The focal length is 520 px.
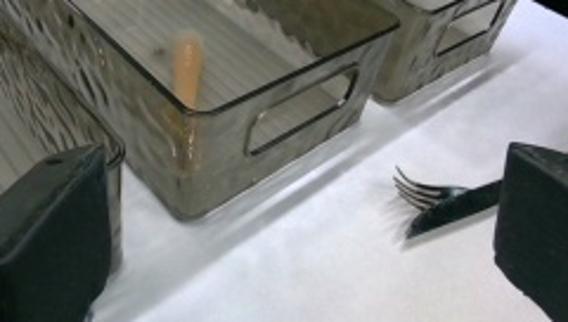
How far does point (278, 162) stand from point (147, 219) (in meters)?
0.078

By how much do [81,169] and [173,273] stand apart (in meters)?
0.170

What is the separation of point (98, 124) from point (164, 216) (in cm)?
8.0

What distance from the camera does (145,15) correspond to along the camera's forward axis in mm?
385

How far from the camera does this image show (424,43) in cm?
33.2

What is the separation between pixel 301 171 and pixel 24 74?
0.519 feet

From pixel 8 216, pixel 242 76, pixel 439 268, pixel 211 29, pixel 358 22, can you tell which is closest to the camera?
pixel 8 216

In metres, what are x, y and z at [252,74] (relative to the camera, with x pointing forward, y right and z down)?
(0.357, -0.023, -0.061)

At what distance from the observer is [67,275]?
78 mm

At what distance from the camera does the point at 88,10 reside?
377mm

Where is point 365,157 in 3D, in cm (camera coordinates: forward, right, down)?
(32.5, 5.1, -0.3)

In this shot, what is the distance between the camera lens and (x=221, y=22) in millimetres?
397

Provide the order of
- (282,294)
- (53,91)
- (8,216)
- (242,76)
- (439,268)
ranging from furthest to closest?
(242,76) → (439,268) → (282,294) → (53,91) → (8,216)

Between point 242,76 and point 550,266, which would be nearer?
point 550,266

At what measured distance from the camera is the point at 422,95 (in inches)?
15.08

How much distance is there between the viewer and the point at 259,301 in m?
0.243

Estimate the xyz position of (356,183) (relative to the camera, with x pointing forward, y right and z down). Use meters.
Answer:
(0.308, 0.043, 0.013)

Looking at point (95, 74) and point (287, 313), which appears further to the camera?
point (95, 74)

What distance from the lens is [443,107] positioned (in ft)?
1.237

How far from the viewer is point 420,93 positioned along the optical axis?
1.260ft

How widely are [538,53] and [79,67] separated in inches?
15.26

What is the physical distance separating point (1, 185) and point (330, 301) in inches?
6.85

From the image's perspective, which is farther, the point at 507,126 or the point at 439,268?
the point at 507,126
